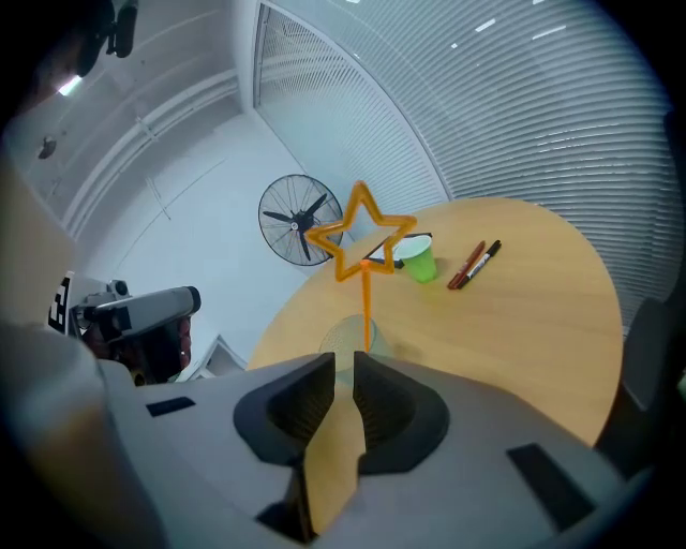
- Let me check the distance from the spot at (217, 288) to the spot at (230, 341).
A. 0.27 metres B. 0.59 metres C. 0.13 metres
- B
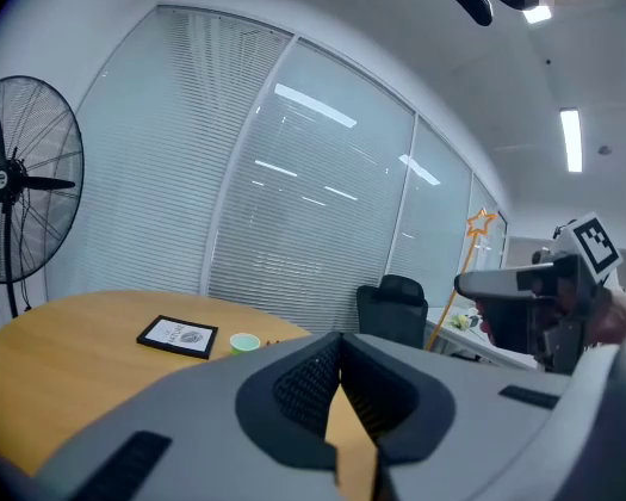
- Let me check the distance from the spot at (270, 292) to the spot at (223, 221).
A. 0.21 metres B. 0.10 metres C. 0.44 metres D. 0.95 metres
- C
